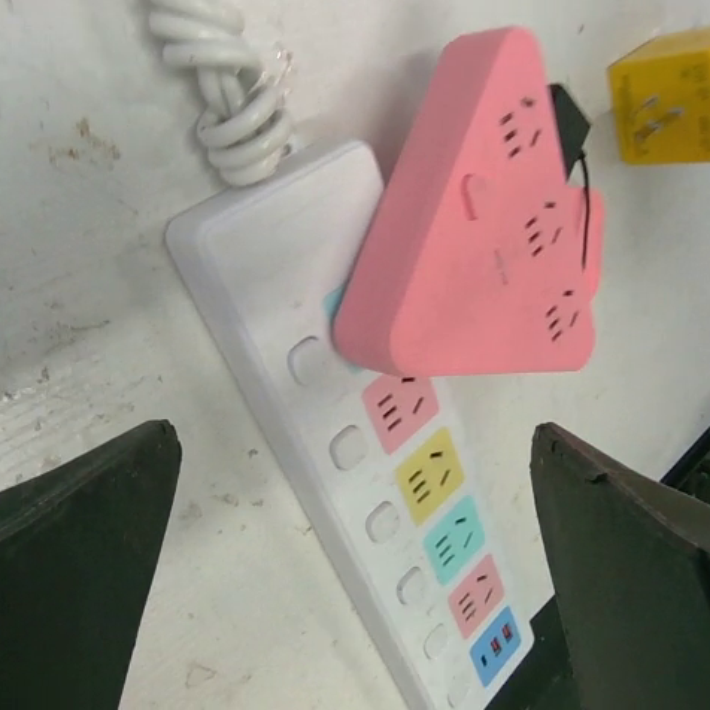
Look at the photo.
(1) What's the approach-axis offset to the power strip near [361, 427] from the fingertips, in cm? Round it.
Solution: 6 centimetres
